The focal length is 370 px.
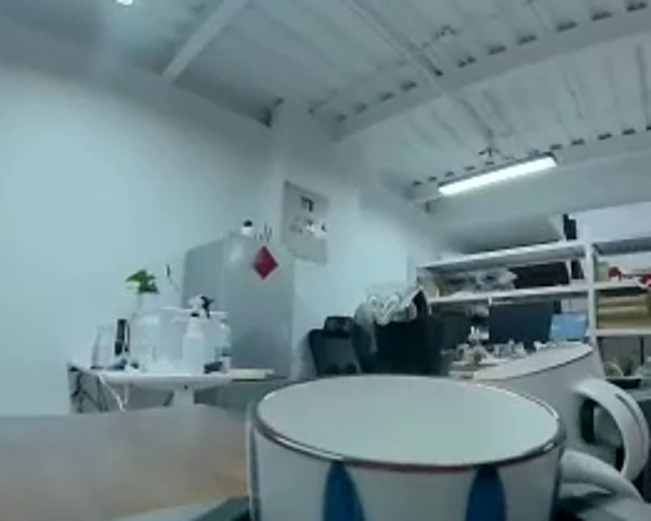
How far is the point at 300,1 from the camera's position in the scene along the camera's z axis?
225.3 centimetres

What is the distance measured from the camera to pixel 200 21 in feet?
7.439

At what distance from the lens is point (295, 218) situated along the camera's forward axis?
3131 millimetres

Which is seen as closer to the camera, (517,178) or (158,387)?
(158,387)

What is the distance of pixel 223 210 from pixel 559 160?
3231 mm

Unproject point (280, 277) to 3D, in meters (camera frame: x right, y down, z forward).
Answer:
(-0.280, 0.105, 2.360)

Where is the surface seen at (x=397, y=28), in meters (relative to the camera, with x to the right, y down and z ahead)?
(0.439, -1.590, 2.384)

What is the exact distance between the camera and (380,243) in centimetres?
383.9

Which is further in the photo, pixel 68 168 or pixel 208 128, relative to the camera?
pixel 208 128

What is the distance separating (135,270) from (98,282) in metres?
0.246

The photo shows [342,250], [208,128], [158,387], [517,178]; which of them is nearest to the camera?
[158,387]

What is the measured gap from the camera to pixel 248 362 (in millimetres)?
2103

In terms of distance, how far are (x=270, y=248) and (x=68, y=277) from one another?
3.971 ft

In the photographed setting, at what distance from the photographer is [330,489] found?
6.8 cm

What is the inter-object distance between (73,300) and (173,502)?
2226 millimetres

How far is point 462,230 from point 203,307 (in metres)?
3.832

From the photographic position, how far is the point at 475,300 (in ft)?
11.865

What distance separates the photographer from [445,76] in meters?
2.704

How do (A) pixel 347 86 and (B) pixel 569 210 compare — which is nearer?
(A) pixel 347 86

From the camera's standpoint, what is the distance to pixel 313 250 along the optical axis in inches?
125.90

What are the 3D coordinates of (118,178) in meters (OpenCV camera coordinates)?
(-1.332, -0.549, 2.361)

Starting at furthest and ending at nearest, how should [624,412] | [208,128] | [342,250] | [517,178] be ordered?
[517,178], [342,250], [208,128], [624,412]

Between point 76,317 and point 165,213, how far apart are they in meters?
0.885
